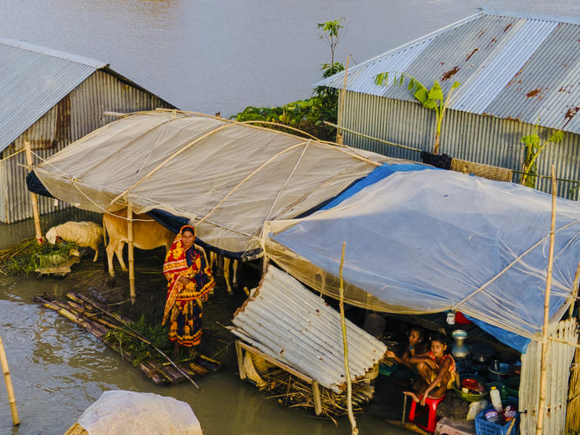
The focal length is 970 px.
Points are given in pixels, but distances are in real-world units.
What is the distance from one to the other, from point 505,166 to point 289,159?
483 cm

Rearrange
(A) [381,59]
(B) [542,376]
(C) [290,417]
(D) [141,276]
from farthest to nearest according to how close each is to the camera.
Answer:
(A) [381,59] → (D) [141,276] → (C) [290,417] → (B) [542,376]

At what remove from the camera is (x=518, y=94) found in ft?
52.5

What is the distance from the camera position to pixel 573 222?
1029cm

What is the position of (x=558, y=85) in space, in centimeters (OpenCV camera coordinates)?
(428, -211, 1573)

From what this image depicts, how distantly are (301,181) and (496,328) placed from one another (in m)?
3.91

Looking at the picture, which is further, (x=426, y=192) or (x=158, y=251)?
(x=158, y=251)

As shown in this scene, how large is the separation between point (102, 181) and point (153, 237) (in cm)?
113

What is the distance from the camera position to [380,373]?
11.2 metres

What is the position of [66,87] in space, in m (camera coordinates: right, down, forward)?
(-3.72, -2.17, 15.92)

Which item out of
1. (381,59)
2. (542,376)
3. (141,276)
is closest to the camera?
(542,376)

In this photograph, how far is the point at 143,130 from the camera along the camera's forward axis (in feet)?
47.7

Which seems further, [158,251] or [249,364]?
[158,251]

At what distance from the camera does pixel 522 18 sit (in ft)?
57.4

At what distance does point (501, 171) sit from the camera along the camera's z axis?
49.7 feet

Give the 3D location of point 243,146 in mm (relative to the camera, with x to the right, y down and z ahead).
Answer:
(-658, -986, 13477)

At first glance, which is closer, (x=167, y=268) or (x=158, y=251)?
(x=167, y=268)

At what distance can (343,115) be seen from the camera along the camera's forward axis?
60.9 feet

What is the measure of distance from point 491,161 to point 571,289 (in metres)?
7.31

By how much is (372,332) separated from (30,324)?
4.63m

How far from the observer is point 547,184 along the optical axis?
1551 centimetres

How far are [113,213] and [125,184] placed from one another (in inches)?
17.4

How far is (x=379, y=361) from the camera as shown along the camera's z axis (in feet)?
34.8
